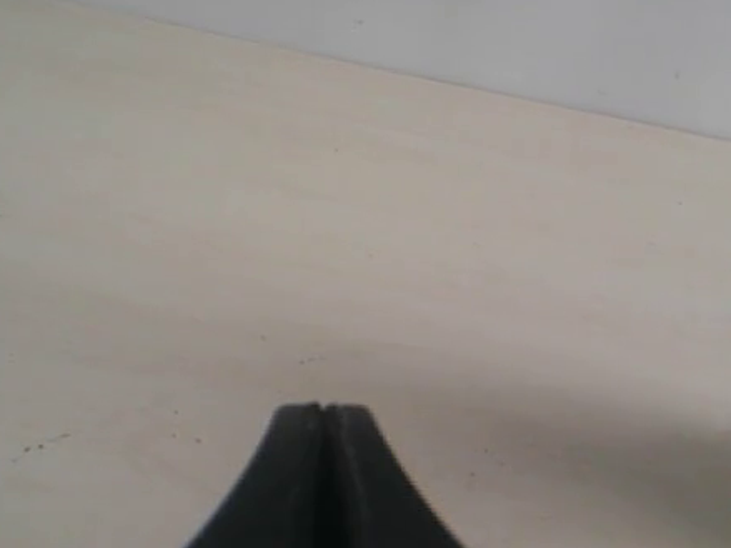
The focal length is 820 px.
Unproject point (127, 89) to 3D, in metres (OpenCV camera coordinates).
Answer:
(-0.164, -0.128, 0.555)

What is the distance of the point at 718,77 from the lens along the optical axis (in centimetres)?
65.1

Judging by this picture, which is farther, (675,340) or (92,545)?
(675,340)

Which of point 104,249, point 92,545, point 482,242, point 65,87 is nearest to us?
point 92,545

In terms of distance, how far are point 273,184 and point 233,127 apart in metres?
0.071

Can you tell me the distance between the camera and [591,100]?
0.671m

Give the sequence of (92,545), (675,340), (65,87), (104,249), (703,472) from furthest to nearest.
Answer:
1. (65,87)
2. (675,340)
3. (104,249)
4. (703,472)
5. (92,545)

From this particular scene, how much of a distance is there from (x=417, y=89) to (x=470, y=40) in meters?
0.056

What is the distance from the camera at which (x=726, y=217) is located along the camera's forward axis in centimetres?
57.6

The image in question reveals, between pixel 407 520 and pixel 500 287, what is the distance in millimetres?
380

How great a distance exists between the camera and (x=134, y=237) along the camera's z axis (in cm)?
42.8

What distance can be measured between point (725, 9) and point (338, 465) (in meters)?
0.624

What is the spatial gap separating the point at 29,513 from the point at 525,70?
50.8 centimetres

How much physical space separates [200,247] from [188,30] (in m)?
0.292

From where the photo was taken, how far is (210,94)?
574 millimetres

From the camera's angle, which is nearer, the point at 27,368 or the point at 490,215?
the point at 27,368

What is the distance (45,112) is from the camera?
0.511 metres

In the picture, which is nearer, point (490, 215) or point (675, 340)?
point (675, 340)

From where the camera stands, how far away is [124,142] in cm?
50.0

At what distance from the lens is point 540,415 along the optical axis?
0.385m

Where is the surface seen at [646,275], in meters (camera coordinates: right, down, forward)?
(0.166, 0.001, 0.499)

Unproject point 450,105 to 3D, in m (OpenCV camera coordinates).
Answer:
(0.066, -0.131, 0.636)

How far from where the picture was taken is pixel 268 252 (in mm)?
441
